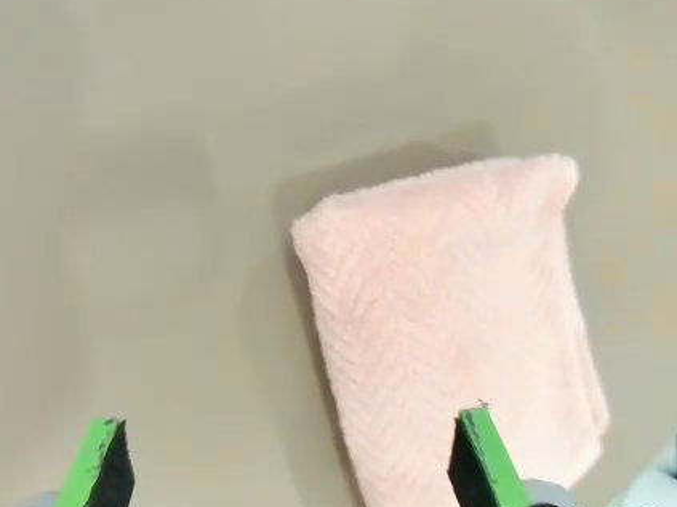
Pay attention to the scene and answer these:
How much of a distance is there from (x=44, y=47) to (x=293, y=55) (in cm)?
15.5

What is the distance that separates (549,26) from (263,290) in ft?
1.21

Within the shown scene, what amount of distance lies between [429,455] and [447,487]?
0.088 feet

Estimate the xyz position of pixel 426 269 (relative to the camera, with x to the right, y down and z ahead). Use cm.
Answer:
(5.0, 0.9, 32.5)

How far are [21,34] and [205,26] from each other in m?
0.11

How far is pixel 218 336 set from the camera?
32.2 cm

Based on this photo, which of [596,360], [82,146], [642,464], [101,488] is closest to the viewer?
[101,488]

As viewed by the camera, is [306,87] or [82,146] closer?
[82,146]

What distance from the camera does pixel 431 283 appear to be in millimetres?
327

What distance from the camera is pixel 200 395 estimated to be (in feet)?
1.03

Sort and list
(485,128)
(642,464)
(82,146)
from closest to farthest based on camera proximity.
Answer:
(82,146), (485,128), (642,464)

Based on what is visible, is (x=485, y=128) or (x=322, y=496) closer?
(x=322, y=496)

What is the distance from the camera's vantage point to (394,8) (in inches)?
15.73

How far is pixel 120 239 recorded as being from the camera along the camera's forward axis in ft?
0.98

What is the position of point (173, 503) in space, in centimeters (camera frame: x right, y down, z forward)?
(-9.3, 14.3, 30.2)

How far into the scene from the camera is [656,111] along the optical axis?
0.58 metres

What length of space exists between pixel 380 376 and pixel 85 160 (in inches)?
7.87

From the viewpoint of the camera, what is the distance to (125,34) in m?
0.30

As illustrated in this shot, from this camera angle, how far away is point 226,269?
0.33 m

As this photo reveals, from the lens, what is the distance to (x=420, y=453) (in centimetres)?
32.2

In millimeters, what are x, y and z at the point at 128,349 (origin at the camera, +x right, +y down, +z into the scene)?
(-113, 52, 296)

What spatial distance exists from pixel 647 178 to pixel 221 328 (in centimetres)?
47.3

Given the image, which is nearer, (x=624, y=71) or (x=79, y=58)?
(x=79, y=58)
